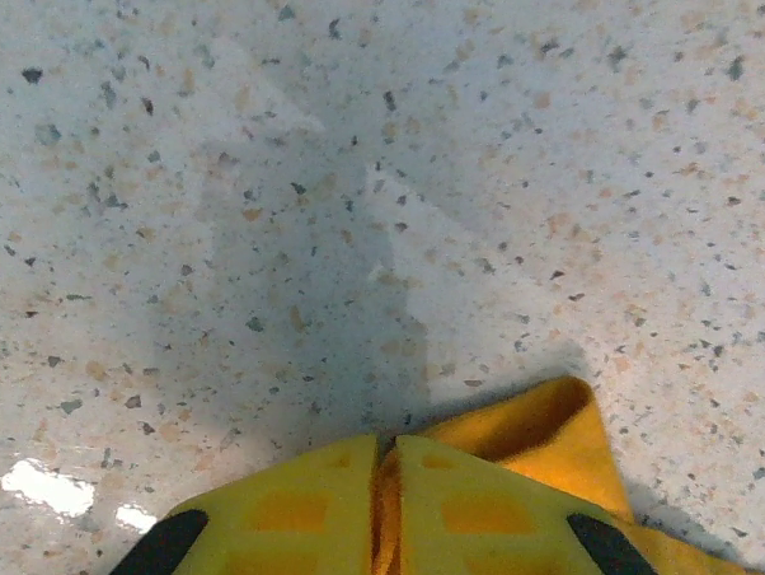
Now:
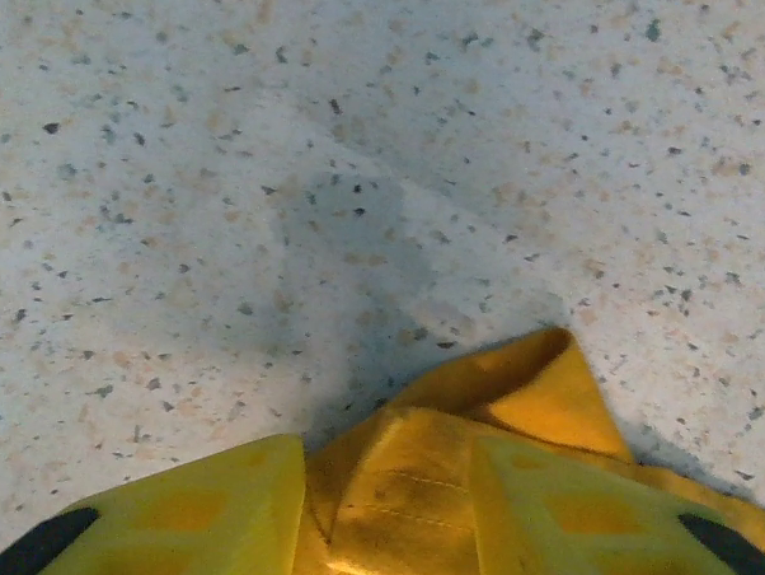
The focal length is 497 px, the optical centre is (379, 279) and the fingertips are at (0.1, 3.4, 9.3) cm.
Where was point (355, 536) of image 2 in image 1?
out of view
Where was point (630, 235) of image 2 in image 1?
[676, 284]
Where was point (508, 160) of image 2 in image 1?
[568, 189]
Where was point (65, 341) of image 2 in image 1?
[25, 343]
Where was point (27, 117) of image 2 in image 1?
[1, 56]
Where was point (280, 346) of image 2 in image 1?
[290, 370]
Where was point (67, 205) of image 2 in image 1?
[45, 176]
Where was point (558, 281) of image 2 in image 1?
[598, 325]
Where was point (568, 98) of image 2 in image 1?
[639, 129]
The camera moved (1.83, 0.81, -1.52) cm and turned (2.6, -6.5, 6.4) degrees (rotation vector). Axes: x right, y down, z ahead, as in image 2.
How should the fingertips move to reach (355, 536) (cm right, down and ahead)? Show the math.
In image 1: out of view, so can't triangulate
Estimated depth: about 9.4 cm
Right of the camera = (x - centre x) * depth / focal length = (355 - 379) * 9.4 / 497 = -0.5 cm
Down from the camera = (y - centre y) * depth / focal length = (536 - 279) * 9.4 / 497 = 4.9 cm
Offset = (right, down, depth) - fingertips = (-0.5, 4.9, 9.4) - (0.1, 3.4, 9.3) = (-0.6, 1.5, 0.1) cm
Between the fingers? maybe
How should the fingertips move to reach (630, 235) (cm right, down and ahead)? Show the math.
In image 1: (676, 284)
Lens distortion: small
With the camera's turn undone = (676, 284) rotated by (-2.6, 6.5, -6.4) degrees = (758, 269)
Parallax in x = 758 - 630 = 128 px
Pixels from centre = 758 - 379 = 379 px
Depth = (focal length * move right - pixels from centre * move ahead) / parallax = (497 * 1.83 - 379 * (-1.52)) / 128 = (909.51 - (-576.08)) / 128 = 1485.59 / 128 = 11.6 cm
Right of the camera = (x - centre x) * depth / focal length = (630 - 379) * 11.6 / 497 = 5.9 cm
Down from the camera = (y - centre y) * depth / focal length = (235 - 279) * 11.6 / 497 = -1.0 cm
Offset = (right, down, depth) - fingertips = (5.9, -1.0, 11.6) - (0.1, 3.4, 9.3) = (5.8, -4.4, 2.3) cm
Between the fingers? no
